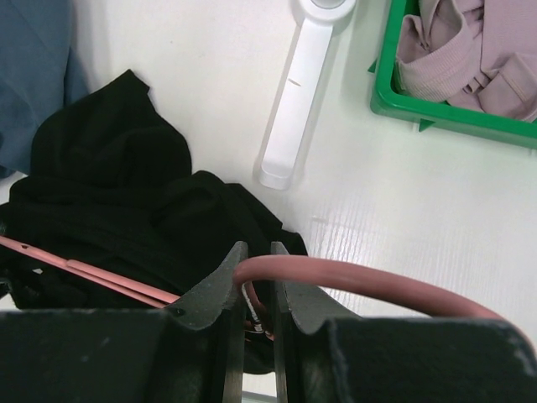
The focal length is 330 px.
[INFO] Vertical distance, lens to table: 315mm
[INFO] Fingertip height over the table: 165mm
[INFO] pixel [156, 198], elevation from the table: 53mm
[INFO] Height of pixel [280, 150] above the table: 19mm
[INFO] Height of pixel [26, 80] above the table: 46mm
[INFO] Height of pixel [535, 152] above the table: 0mm
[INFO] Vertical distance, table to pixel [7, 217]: 56mm
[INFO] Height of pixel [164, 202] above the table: 55mm
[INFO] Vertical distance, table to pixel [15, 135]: 19mm
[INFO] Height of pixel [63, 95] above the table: 36mm
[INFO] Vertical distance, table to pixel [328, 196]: 0mm
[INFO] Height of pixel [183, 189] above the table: 56mm
